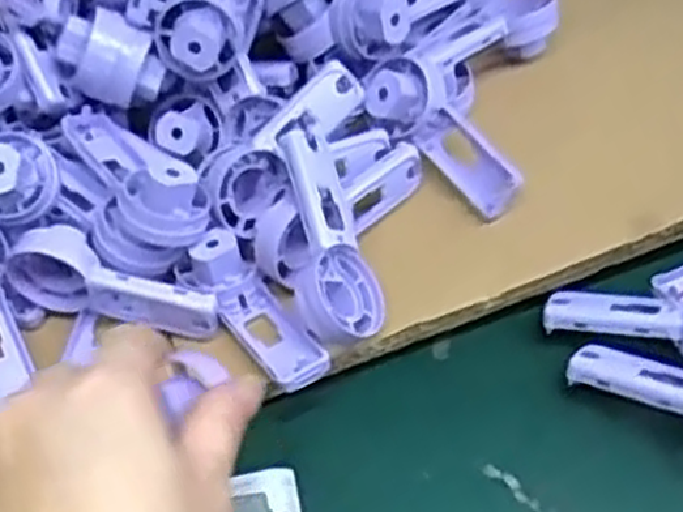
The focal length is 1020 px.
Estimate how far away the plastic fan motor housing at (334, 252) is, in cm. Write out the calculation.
Opposite edges: (280, 137), (357, 342)
Actual span ≈ 9.3 cm
Apparent span = √((357 − 280)² + (342 − 137)²) = 219 px
Depth = focal length × actual span / apparent span = 1020 × 9.3 / 219 = 43.3 cm
